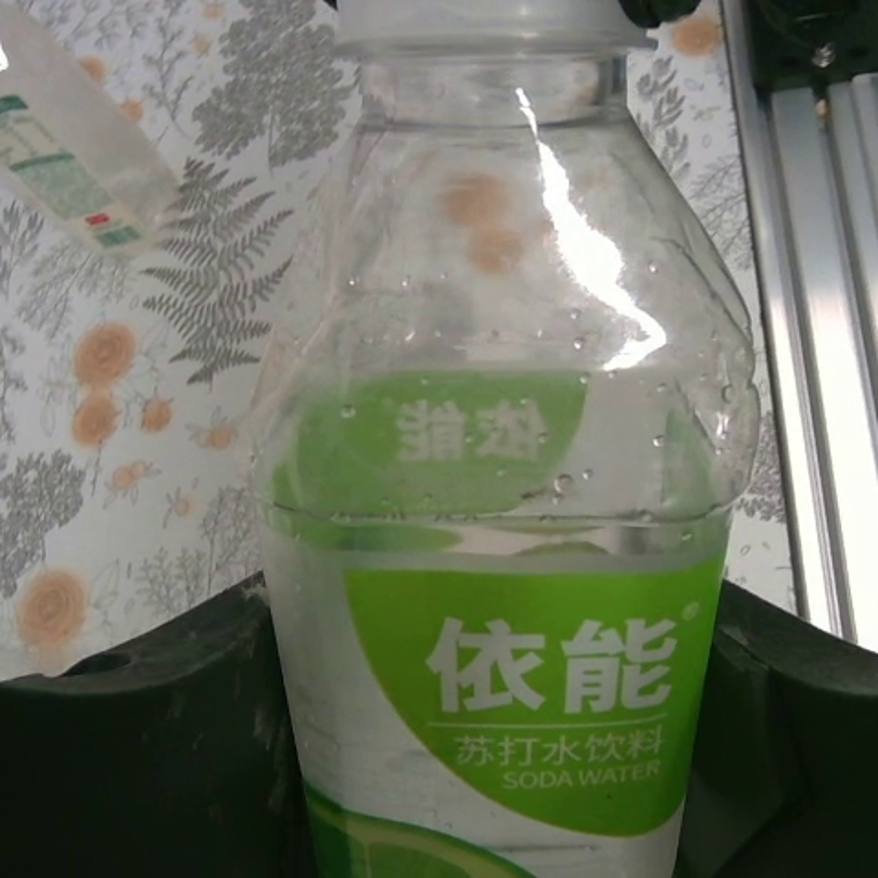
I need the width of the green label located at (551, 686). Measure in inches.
Around 1.4 inches
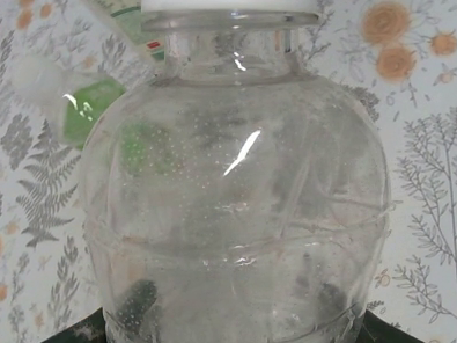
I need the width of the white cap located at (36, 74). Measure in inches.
Around 1.3 inches
